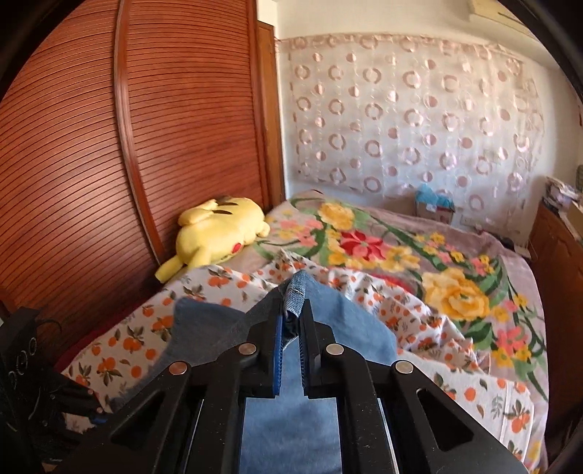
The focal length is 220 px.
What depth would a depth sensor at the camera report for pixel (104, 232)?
1.9 feet
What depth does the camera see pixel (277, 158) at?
7.1 feet
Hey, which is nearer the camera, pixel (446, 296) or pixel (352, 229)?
pixel (446, 296)
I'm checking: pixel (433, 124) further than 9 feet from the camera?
no
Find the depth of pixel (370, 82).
4.6 feet
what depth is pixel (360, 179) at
6.3 feet
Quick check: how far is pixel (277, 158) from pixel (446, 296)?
6.4 feet
